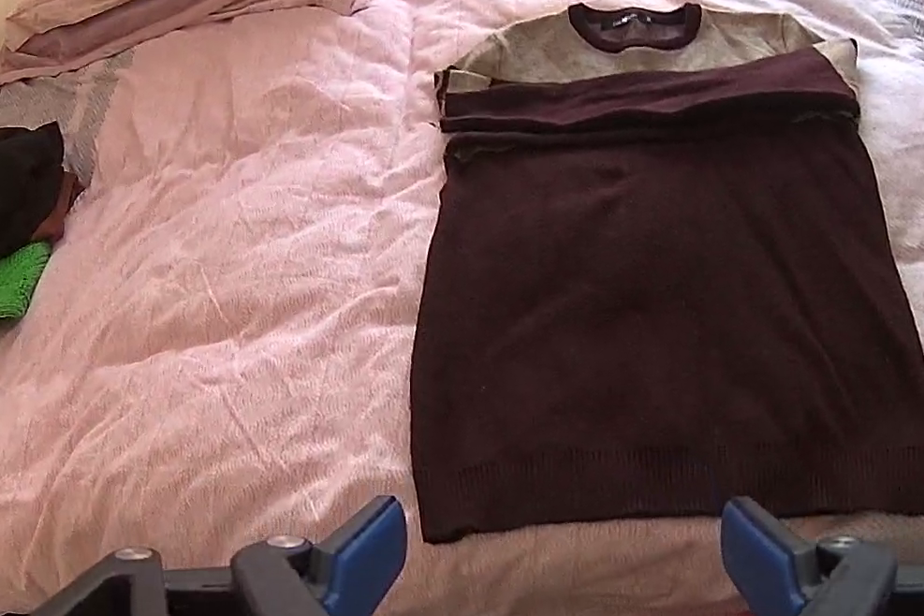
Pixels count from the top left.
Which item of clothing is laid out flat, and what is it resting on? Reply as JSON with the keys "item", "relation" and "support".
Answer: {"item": "sweater", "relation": "on", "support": "bed"}
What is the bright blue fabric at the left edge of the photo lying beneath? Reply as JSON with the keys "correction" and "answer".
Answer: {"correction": "The bright fabric at the left edge is green, not blue.", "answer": "It lies beside and partly below a dark, nearly black piece of fabric."}
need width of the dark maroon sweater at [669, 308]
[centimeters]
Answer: Around 35.8 cm.
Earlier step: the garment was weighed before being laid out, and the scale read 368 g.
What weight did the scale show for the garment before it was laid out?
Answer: The scale showed 368 g.
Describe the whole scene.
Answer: A sweater with a dark body and a beige upper section is spread out on a bed with pink covers, its sleeves folded across the chest. Some dark, reddish-brown and green fabric sits at the left edge. Two gripper fingers with blue pads reach in from the bottom of the view.
